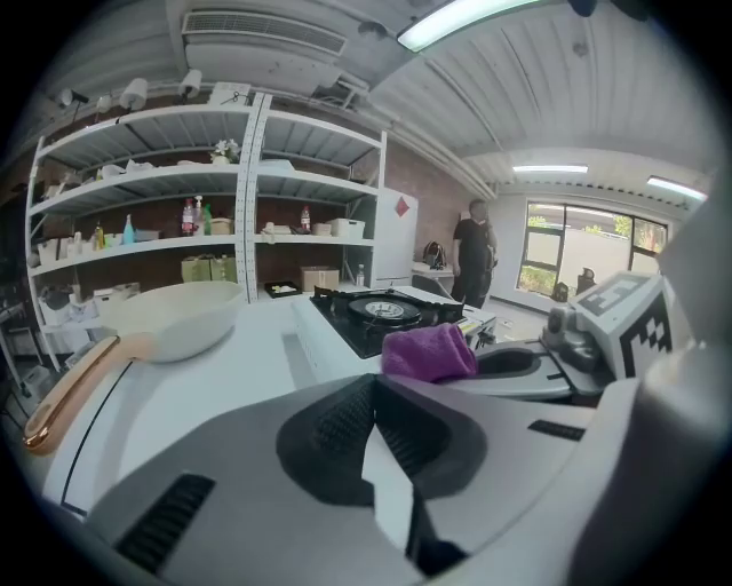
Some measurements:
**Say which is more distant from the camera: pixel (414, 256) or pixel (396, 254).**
pixel (414, 256)

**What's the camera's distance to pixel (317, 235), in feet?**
approx. 3.9 ft

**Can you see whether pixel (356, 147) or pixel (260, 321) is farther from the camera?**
pixel (356, 147)

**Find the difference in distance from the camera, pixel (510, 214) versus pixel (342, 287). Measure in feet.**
approx. 6.7 ft

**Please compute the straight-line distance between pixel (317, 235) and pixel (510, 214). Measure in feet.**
approx. 16.1 ft

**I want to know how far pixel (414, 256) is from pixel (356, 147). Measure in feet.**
approx. 6.1 ft

